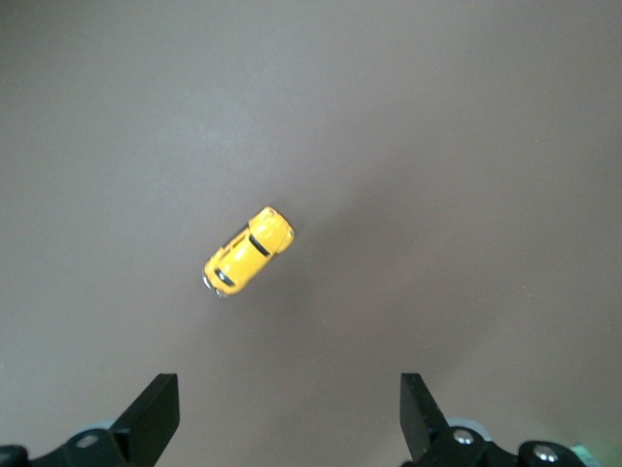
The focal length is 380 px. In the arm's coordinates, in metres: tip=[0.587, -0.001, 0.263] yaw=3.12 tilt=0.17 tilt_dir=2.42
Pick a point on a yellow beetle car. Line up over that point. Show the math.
Yellow beetle car: at (266, 235)
Where the gripper would land: (275, 251)
Gap right in the picture ~ -0.008 m
Gap up in the picture ~ 0.018 m
Picture right, in the arm's axes = (cos(yaw), sin(yaw)) = (cos(3.12), sin(3.12)) = (-1.000, 0.022)
Picture up, in the arm's axes = (-sin(yaw), cos(yaw)) = (-0.022, -1.000)
Move = gap right * picture right + gap up * picture up = -0.008 * (-1.000, 0.022) + 0.018 * (-0.022, -1.000) = (0.008, -0.018) m
Goal = tip + move = (0.587, -0.001) + (0.008, -0.018) = (0.595, -0.019) m
Distance to move = sqrt(0.008**2 + (-0.018)**2) = 0.01970 m
Lined up already (within 0.02 m)? 0.01970 < 0.02, so yes
